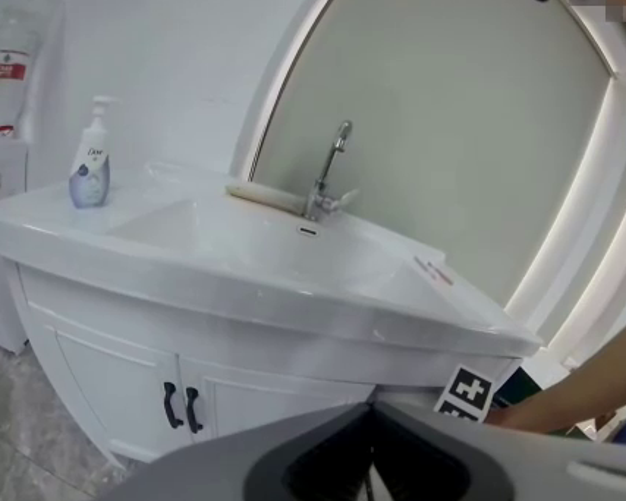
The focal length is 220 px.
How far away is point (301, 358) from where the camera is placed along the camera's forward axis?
0.254 m

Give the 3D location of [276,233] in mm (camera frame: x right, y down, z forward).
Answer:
(-92, -43, 571)

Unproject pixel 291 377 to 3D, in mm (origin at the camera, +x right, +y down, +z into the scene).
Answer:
(-35, 166, 265)

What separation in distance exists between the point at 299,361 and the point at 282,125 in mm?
738

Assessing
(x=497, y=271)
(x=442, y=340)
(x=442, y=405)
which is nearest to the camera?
(x=442, y=405)

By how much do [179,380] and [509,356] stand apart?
0.575m

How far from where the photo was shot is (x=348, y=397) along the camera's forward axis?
0.285 metres

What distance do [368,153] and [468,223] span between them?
1.753ft

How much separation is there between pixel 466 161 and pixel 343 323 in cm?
90.5

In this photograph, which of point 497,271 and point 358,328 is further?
point 497,271

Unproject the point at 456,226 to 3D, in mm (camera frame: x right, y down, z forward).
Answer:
(611, -130, 841)

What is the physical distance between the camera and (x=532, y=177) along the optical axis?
75.9 centimetres

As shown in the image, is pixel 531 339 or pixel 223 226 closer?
pixel 531 339

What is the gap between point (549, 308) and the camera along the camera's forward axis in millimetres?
831

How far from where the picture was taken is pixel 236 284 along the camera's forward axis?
0.202m

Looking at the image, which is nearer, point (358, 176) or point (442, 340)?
point (442, 340)

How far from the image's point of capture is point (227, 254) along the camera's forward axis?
55.0 centimetres

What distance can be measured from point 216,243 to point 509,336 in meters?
0.659

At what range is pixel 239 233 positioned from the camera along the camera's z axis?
1.837 feet

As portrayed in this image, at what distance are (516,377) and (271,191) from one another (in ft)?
2.831

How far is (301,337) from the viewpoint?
0.241 metres

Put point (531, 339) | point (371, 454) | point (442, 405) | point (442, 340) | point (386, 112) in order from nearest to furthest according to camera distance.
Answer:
point (371, 454) < point (442, 405) < point (442, 340) < point (531, 339) < point (386, 112)

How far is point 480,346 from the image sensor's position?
260 mm
